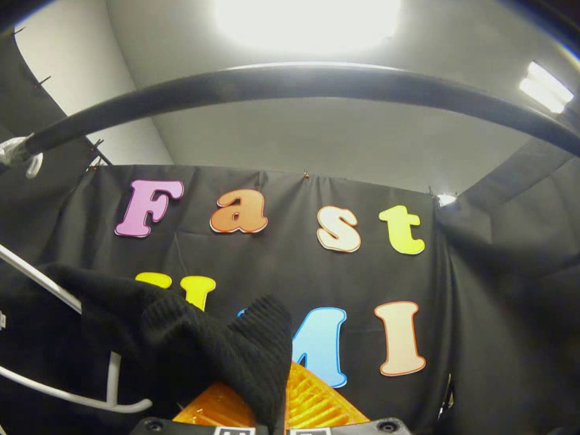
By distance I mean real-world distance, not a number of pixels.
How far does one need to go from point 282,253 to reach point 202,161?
2.23 metres

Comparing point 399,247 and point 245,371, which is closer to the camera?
point 245,371

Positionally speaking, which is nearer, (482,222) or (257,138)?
(482,222)

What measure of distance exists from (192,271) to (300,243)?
1.363ft

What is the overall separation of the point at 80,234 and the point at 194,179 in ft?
2.04

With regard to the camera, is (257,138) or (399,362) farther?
(257,138)

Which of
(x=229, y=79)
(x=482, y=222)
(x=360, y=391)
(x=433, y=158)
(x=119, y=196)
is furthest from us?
(x=433, y=158)

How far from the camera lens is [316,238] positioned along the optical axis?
965mm

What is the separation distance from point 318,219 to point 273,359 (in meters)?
0.94

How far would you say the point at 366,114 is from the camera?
6.607 ft

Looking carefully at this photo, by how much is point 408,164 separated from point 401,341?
222.3cm

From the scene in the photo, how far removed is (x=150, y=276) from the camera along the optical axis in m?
0.79

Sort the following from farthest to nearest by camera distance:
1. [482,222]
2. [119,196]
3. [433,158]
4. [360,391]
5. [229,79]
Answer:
[433,158] > [119,196] > [482,222] > [360,391] > [229,79]

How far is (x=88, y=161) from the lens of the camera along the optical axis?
3.558 feet

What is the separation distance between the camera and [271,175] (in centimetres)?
122.7

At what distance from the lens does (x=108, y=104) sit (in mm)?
89

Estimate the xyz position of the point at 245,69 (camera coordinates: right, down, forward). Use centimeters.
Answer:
(-1.6, -6.8, 8.4)

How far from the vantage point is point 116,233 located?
890mm

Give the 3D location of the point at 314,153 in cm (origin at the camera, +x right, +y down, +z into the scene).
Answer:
(25.7, -74.2, 249.7)

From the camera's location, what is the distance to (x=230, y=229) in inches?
38.10

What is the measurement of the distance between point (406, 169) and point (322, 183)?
1.70 meters

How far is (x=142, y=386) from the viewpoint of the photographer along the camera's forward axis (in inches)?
4.23

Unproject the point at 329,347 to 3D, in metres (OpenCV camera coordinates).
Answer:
(0.126, 0.440, 0.667)
